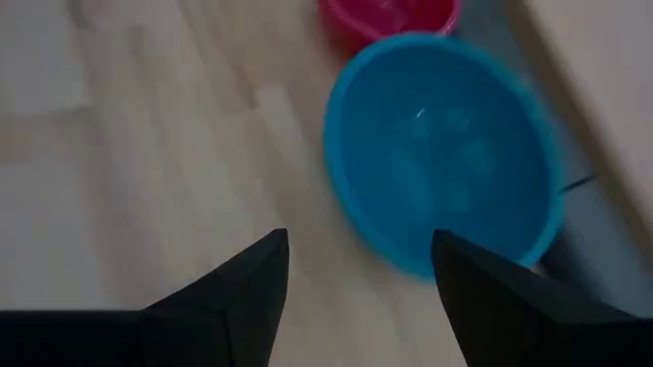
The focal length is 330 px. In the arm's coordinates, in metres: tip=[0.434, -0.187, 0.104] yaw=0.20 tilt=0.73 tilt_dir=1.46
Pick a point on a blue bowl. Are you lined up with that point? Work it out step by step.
Blue bowl: pixel (444, 194)
Where the gripper would land if lowered straight down: (300, 267)
Gap right in the picture ~ 0.105 m
Gap up in the picture ~ 0.055 m
Picture right, in the arm's axes = (cos(yaw), sin(yaw)) = (cos(0.20), sin(0.20)) = (0.980, 0.199)
Picture up, in the arm's axes = (-sin(yaw), cos(yaw)) = (-0.199, 0.980)
Move = gap right * picture right + gap up * picture up = 0.105 * (0.980, 0.199) + 0.055 * (-0.199, 0.980) = (0.092, 0.075) m
Target = tip + move = (0.434, -0.187) + (0.092, 0.075) = (0.526, -0.112) m
Length of the move = sqrt(0.092**2 + 0.075**2) = 0.119 m
Lined up (within 0.02 m)? 0.119 >= 0.02, so no
